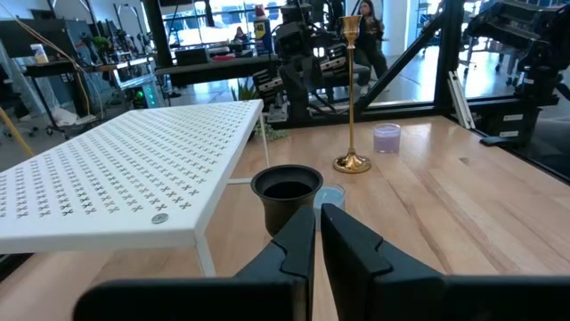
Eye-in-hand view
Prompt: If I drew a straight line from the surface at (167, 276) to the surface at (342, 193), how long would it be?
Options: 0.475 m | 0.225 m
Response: 0.225 m

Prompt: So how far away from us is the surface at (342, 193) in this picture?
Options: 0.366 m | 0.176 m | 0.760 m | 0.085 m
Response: 0.366 m

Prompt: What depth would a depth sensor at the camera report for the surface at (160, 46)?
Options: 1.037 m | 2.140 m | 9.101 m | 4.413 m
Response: 1.037 m

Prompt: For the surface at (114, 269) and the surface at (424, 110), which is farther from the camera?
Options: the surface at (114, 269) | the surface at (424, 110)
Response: the surface at (424, 110)

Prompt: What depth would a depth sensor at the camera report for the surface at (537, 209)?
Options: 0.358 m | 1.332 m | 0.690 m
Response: 0.358 m

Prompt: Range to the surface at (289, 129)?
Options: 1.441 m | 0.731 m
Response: 0.731 m

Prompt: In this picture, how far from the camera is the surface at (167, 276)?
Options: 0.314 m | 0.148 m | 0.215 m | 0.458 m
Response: 0.314 m

